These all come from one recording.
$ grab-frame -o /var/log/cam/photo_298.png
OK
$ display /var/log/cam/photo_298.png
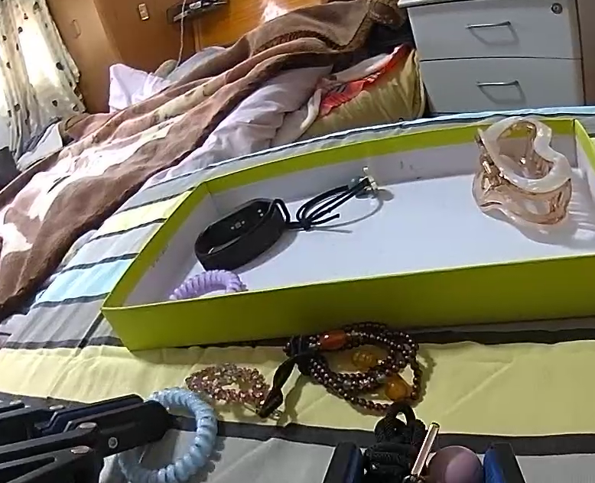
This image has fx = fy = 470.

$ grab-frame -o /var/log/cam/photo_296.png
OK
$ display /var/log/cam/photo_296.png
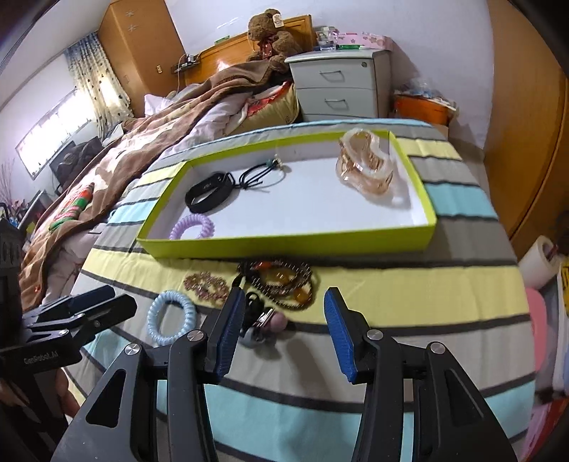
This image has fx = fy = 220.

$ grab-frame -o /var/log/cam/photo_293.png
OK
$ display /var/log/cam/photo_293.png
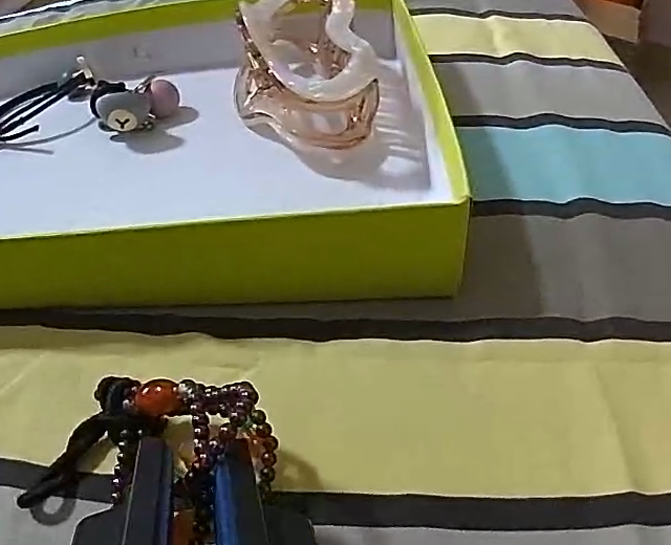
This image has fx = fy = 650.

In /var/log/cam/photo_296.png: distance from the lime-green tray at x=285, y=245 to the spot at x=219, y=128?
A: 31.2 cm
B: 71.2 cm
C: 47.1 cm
B
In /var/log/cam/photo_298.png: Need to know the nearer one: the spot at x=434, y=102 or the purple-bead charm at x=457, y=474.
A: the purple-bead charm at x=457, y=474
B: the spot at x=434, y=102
A
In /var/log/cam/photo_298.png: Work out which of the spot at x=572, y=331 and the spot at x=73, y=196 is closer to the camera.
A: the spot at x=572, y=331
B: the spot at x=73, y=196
A
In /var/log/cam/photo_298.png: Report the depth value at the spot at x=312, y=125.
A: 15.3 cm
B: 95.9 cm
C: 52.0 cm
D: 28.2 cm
B
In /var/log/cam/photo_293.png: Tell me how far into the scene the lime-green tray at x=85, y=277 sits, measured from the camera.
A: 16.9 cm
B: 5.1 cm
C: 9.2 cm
A
